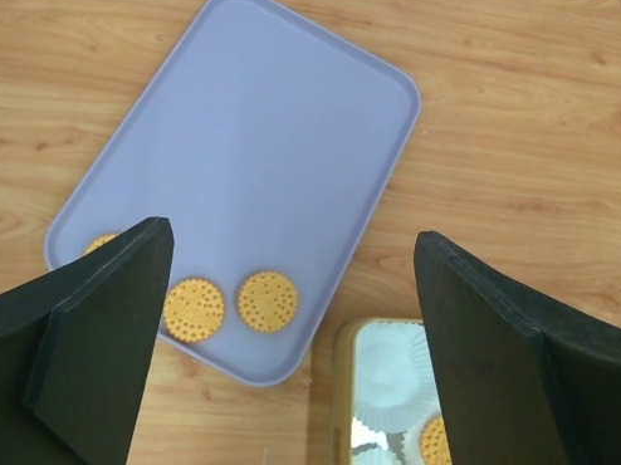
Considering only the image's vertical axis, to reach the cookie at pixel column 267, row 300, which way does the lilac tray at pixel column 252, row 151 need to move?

down

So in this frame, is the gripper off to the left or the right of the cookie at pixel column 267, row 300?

right

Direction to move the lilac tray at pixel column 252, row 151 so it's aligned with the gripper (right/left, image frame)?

right

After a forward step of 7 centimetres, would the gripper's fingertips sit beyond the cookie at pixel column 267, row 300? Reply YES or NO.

NO

